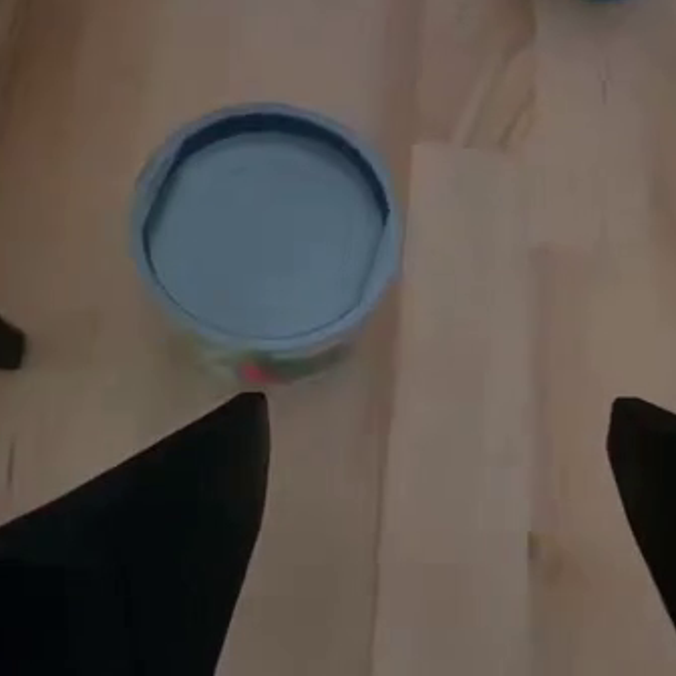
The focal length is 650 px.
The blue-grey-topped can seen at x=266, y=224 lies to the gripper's left.
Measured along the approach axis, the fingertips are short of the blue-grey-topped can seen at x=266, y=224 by 6.5 centimeters.
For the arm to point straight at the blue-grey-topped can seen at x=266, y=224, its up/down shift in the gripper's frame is 2.2 centimeters up.
